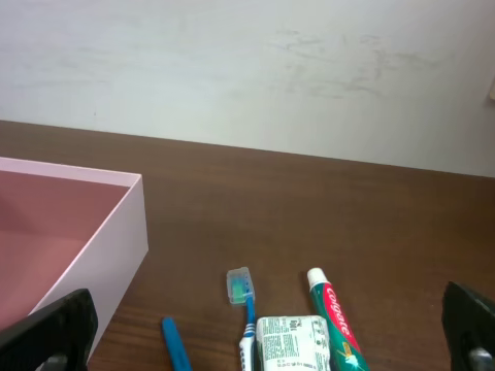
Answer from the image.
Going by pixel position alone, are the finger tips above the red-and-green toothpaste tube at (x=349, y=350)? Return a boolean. True.
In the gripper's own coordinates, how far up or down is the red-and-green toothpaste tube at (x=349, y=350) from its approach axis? The gripper's vertical error to the red-and-green toothpaste tube at (x=349, y=350), expressed in its own frame, is 15 cm down.
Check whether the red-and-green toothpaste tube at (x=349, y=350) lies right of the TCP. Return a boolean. true
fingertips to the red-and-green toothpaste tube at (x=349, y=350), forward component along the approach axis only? For the fingertips to be even with the red-and-green toothpaste tube at (x=349, y=350), the arm must advance 11 cm.
